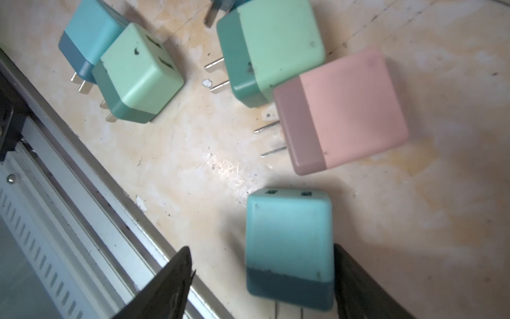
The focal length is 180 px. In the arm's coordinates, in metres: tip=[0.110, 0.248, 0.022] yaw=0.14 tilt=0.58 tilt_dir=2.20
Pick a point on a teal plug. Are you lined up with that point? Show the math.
Teal plug: at (290, 237)
Spot straight below the gripper: (257, 258)
Offset right in the image ≈ 0.017 m
Offset up in the image ≈ 0.016 m
Image right, in the arm's axes = (cos(yaw), sin(yaw)) = (cos(0.14), sin(0.14)) = (0.990, 0.140)
Image up, in the arm's axes = (-sin(yaw), cos(yaw)) = (-0.140, 0.990)
Move = offset right × image right + offset up × image up = 0.017 × (0.990, 0.140) + 0.016 × (-0.140, 0.990) = (0.015, 0.018) m
Goal = tip + move = (0.110, 0.248) + (0.015, 0.018) = (0.125, 0.266) m
Distance to move = √(0.015² + 0.018²) = 0.023 m
Lined up (within 0.02 m)? 0.023 ≥ 0.02, so no
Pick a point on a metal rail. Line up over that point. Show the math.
Metal rail: at (83, 177)
Spot straight below the gripper: (257, 258)
Offset right in the image ≈ -0.176 m
Offset up in the image ≈ 0.035 m
Image right, in the arm's axes = (cos(yaw), sin(yaw)) = (cos(0.14), sin(0.14)) = (0.990, 0.140)
Image up, in the arm's axes = (-sin(yaw), cos(yaw)) = (-0.140, 0.990)
Move = offset right × image right + offset up × image up = -0.176 × (0.990, 0.140) + 0.035 × (-0.140, 0.990) = (-0.179, 0.010) m
Goal = tip + move = (0.110, 0.248) + (-0.179, 0.010) = (-0.069, 0.258) m
Distance to move = √((-0.179)² + 0.010²) = 0.179 m
Lined up before the move (within 0.02 m)? 0.179 ≥ 0.02, so no
